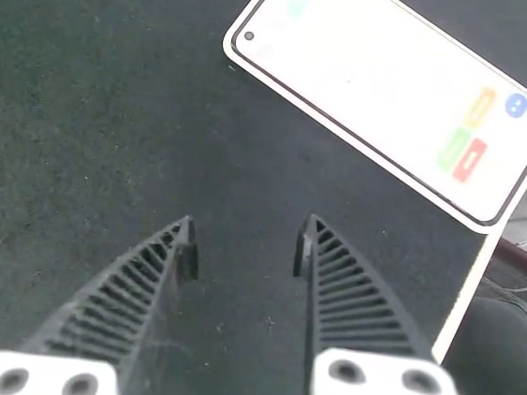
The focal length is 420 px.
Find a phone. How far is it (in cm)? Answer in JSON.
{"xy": [322, 35], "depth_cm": 21.4}
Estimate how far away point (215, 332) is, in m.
0.20
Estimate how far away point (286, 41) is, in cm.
21.3
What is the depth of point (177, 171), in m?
0.20
